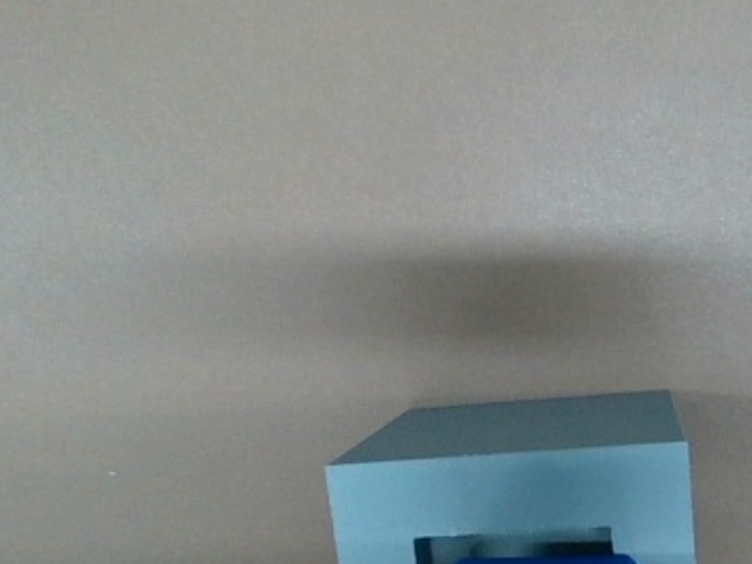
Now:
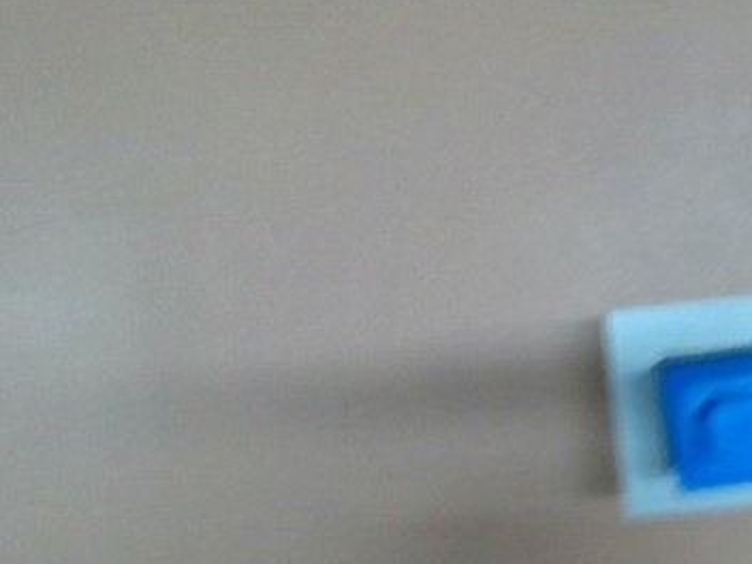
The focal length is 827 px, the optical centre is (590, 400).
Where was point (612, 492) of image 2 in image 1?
out of view
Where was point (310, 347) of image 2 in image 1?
out of view
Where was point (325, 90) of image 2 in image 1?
out of view
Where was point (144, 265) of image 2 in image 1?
out of view
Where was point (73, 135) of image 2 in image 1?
out of view
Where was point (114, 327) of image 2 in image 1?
out of view
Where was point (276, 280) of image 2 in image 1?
out of view
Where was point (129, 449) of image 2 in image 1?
out of view
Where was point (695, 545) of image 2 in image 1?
out of view
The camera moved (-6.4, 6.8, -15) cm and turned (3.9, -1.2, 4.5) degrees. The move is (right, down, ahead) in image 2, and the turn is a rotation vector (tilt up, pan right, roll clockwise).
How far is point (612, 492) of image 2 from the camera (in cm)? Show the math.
In image 1: out of view, so can't triangulate
Depth: about 43.5 cm
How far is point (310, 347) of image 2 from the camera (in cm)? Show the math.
In image 1: out of view, so can't triangulate
Depth: about 43.8 cm
